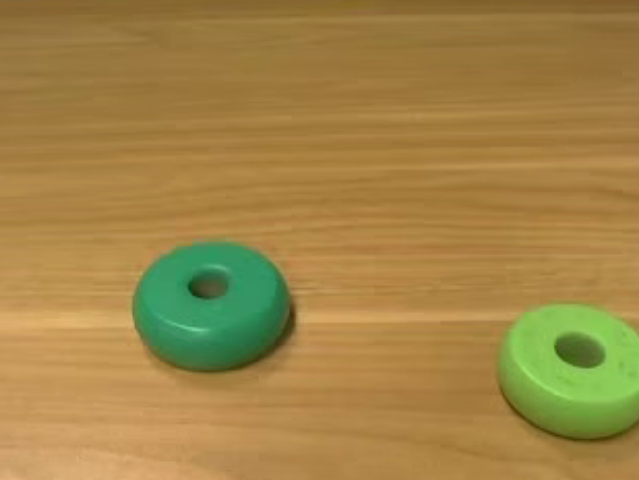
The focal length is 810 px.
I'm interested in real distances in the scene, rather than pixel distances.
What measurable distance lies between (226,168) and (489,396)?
17.8cm

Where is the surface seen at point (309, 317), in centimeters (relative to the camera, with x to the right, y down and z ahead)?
(-0.4, 3.0, 31.3)

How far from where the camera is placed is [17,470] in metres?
0.252

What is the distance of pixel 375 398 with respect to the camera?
0.280 m

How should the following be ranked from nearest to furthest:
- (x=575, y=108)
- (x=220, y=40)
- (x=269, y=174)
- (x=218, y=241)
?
(x=218, y=241)
(x=269, y=174)
(x=575, y=108)
(x=220, y=40)

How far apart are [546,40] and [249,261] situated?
0.301m

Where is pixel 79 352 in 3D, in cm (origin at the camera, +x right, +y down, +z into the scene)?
(-8.9, 4.2, 29.5)

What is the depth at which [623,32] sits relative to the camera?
53.3 centimetres

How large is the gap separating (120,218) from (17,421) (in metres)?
0.118

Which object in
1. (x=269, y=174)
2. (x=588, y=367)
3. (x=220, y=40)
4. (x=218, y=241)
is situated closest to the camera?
(x=588, y=367)

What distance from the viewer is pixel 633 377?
264 mm

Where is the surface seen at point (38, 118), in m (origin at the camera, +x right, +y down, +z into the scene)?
(-0.149, -0.064, 0.430)

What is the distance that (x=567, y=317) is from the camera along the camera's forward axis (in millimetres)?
288

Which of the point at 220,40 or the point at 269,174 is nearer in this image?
the point at 269,174

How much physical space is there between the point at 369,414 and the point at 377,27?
0.322m

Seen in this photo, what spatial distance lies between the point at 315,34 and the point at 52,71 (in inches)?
6.37

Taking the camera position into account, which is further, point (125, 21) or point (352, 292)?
point (125, 21)

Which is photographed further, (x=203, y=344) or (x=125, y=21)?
(x=125, y=21)

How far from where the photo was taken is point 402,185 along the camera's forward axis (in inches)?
15.22

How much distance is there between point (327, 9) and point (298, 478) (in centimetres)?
37.8

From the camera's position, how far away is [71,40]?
1.668 ft

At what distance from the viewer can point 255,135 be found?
421 millimetres

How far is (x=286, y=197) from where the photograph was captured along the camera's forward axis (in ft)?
1.236
